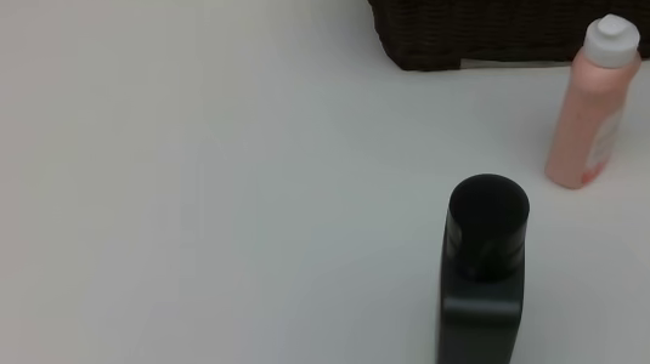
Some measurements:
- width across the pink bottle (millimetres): 32
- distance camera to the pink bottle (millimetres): 384
